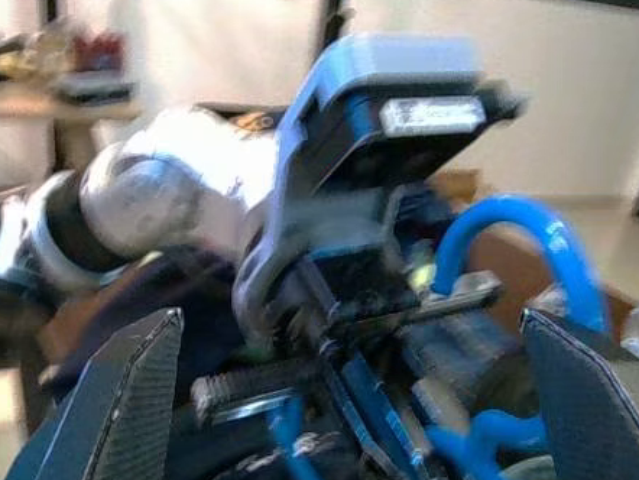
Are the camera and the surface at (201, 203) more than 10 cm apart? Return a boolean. True
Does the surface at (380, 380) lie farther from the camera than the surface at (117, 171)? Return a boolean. False
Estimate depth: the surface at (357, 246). Approximately 21.6 cm.
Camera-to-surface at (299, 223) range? I'd say 20.1 cm.
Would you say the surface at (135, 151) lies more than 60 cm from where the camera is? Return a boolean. False
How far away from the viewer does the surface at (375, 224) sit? Somewhere near 21.7 cm.
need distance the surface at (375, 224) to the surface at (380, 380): My estimate is 5.6 cm.
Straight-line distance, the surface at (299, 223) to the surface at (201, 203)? That's roughly 10.3 cm.
